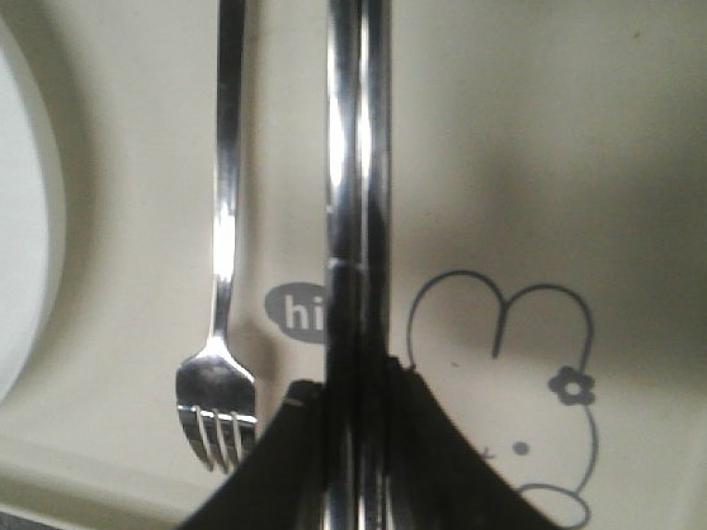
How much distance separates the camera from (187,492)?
0.674 feet

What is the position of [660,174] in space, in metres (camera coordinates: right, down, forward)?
(0.074, -0.022, 0.152)

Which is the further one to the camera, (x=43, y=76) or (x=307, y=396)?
(x=43, y=76)

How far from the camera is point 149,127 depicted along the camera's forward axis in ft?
0.57

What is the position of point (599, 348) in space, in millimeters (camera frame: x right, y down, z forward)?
(65, 22, 166)

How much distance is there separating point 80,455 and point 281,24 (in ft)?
0.50

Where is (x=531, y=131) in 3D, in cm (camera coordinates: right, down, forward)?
(4.4, -3.3, 15.6)

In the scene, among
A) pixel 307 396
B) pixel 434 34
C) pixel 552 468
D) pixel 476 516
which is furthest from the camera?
pixel 552 468

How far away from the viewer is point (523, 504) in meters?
0.07

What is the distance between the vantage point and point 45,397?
20.6cm

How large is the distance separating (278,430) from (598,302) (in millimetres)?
103

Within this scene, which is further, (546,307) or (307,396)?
(546,307)

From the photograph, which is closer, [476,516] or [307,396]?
[476,516]

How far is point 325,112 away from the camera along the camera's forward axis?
164mm

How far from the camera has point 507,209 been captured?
0.16 meters

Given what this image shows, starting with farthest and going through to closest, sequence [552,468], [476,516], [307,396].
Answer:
[552,468] > [307,396] > [476,516]

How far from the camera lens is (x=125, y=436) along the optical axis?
204 millimetres

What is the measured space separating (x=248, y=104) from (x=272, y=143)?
0.01m

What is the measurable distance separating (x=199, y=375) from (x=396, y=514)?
87mm

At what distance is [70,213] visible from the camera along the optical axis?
0.605ft

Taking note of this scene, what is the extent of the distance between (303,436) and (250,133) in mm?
101

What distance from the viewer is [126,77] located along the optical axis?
0.558 ft

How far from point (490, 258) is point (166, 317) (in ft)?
0.32
